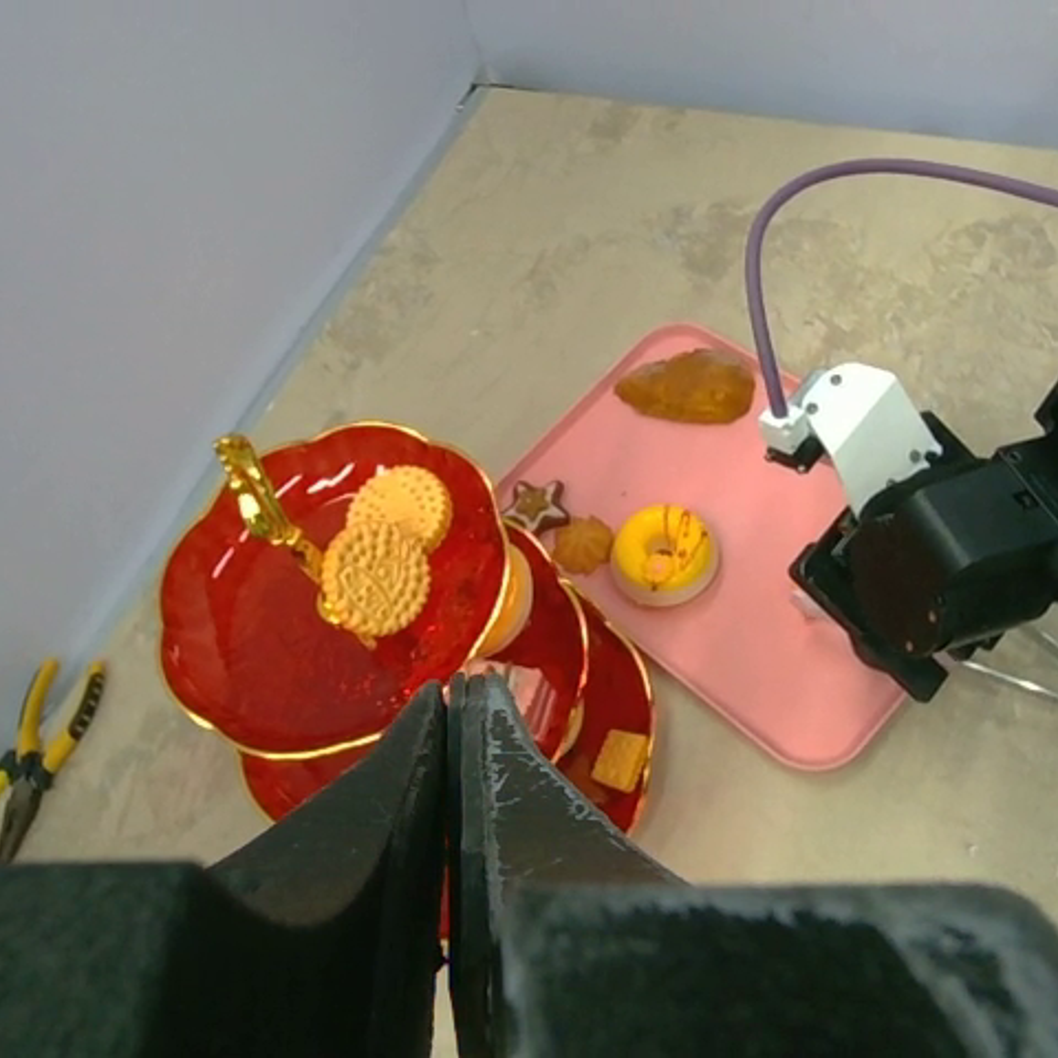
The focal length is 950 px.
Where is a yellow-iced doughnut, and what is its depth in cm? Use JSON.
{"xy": [664, 560], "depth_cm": 60.2}
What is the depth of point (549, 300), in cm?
77.7
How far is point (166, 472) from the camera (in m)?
0.775
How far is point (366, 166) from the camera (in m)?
0.867
